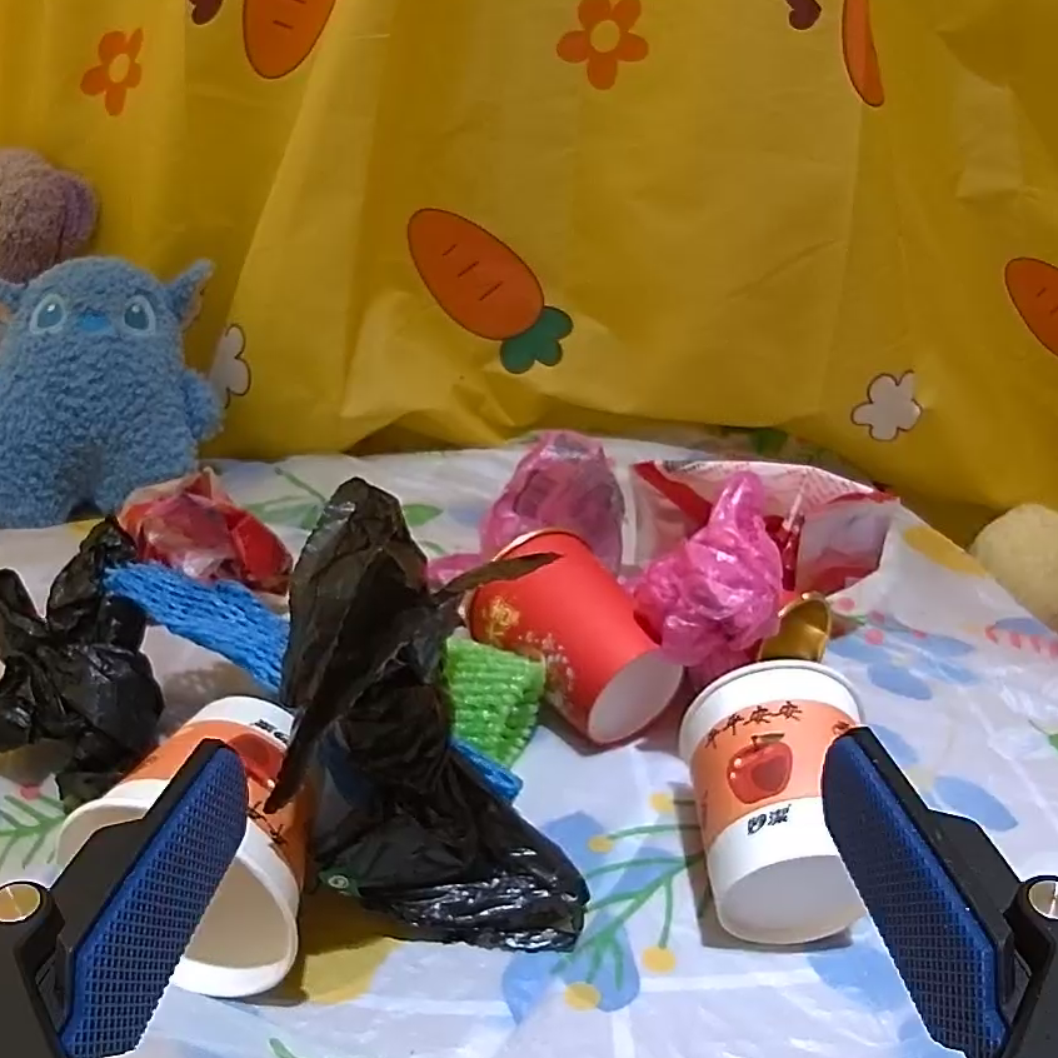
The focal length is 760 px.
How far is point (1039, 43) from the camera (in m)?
0.457
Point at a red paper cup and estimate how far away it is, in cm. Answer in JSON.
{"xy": [569, 615], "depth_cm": 31.0}
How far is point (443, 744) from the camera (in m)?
0.224
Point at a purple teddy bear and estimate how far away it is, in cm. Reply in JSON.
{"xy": [6, 214], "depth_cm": 46.8}
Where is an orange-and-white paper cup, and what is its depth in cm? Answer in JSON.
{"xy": [757, 734], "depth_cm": 23.4}
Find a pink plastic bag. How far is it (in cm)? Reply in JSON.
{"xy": [708, 598], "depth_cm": 27.3}
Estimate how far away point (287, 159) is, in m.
0.454
